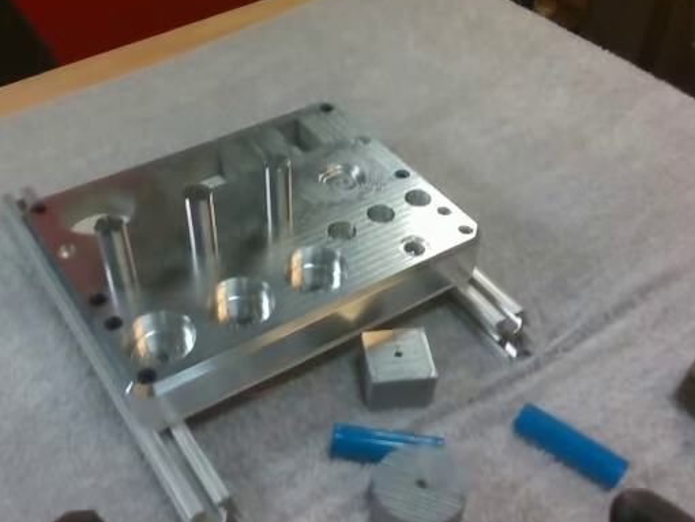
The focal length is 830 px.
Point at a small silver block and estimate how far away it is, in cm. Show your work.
Pixel: (401, 374)
Opposite edges: (396, 330), (401, 408)
Span in the image = √((401 - 396)² + (408 - 330)²) = 78 px
Real span ≈ 4.7 cm
Depth = focal length × real span / span in the image = 830 × 4.7 / 78 = 50.0 cm
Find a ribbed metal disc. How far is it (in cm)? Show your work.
Pixel: (416, 492)
Opposite edges: (369, 499), (465, 499)
Span in the image = 465 - 369 = 96 px
Real span ≈ 5.0 cm
Depth = focal length × real span / span in the image = 830 × 5.0 / 96 = 43.2 cm
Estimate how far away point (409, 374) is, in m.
0.491
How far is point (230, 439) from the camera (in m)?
0.491
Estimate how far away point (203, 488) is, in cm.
44.6
